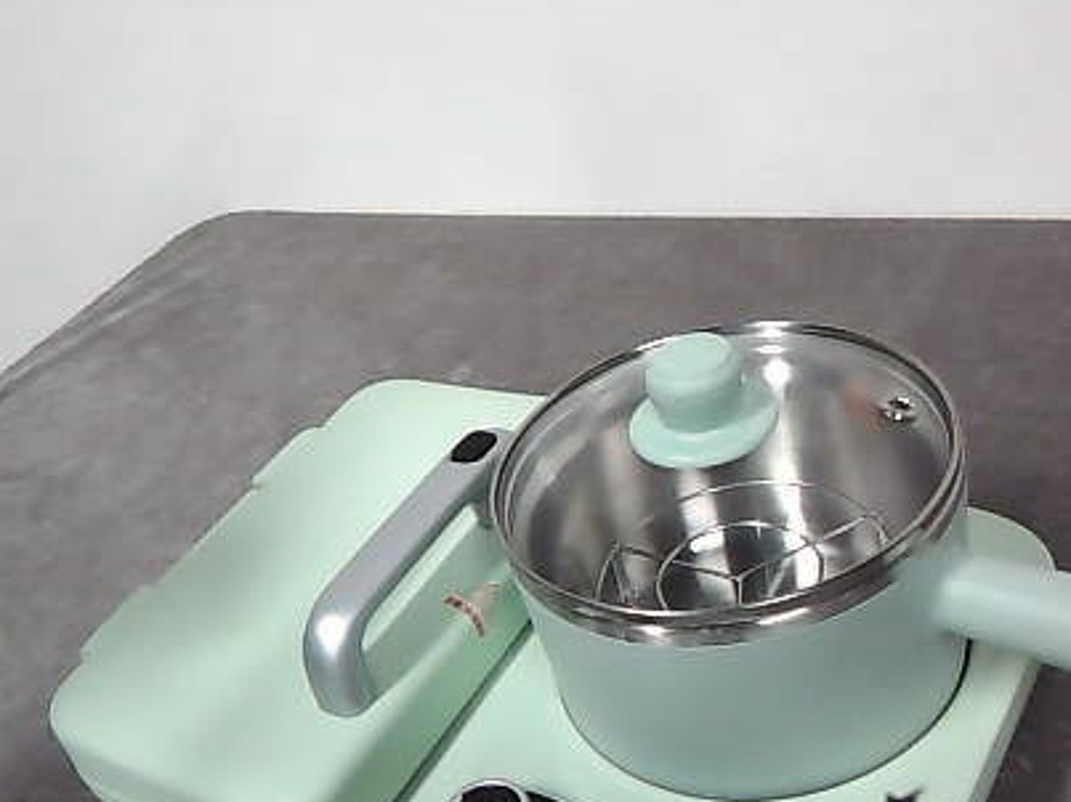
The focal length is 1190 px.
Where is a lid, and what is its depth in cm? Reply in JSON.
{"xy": [726, 481], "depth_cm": 40.3}
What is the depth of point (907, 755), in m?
0.405
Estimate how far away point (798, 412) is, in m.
0.410
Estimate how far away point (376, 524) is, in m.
0.531
